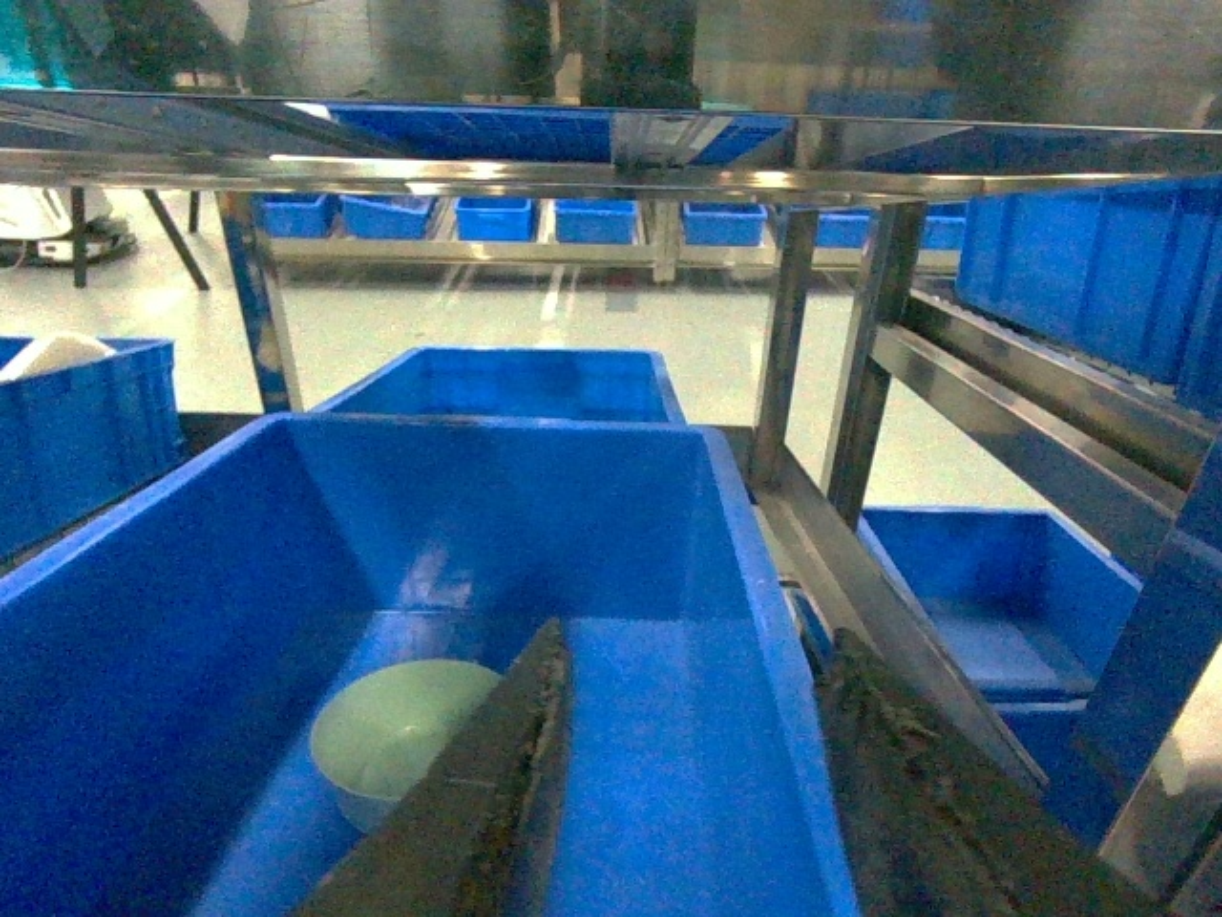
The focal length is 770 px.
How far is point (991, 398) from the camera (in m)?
0.64
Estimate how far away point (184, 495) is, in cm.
45.5
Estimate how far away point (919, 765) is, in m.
0.07
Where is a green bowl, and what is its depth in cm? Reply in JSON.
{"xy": [392, 734], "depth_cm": 48.4}
